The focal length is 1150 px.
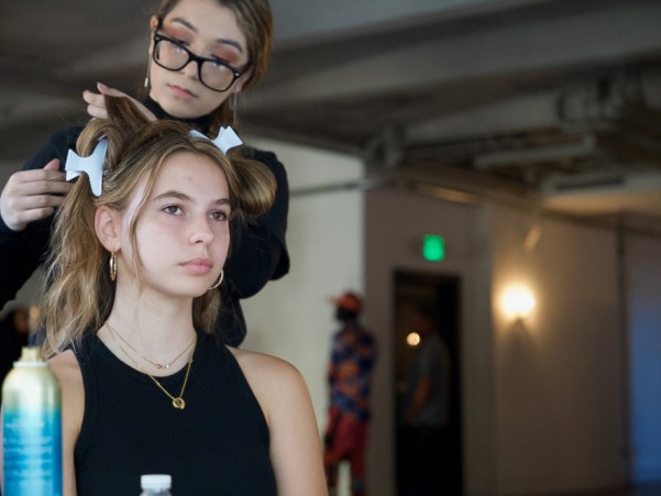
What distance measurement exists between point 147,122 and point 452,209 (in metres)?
8.66

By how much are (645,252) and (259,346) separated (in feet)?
18.0

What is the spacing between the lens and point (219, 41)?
183 centimetres

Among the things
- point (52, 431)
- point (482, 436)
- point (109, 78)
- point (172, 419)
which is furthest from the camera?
point (482, 436)

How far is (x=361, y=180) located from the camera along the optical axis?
360 inches

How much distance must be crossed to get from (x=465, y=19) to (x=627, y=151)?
2.62 m

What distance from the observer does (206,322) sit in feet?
5.61

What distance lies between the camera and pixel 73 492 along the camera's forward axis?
1364 mm

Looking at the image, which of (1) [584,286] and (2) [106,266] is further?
(1) [584,286]

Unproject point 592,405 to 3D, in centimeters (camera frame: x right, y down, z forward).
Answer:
(272, 164, 1198)

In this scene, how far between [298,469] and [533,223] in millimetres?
9762

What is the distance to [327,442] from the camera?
322 inches

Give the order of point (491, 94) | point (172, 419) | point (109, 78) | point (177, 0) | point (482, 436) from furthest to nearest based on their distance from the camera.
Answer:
point (482, 436)
point (491, 94)
point (109, 78)
point (177, 0)
point (172, 419)

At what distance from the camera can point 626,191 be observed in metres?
10.4

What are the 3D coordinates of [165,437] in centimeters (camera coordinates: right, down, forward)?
(-20, 23, 143)

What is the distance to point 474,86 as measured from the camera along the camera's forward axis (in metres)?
7.80

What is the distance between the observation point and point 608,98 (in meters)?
7.51

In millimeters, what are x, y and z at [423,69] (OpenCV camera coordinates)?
(561, -1070, 6925)

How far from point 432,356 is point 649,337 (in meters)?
5.19

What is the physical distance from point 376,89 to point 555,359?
201 inches

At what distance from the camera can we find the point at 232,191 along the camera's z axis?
63.9 inches

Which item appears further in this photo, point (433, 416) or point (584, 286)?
point (584, 286)

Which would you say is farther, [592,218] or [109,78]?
[592,218]
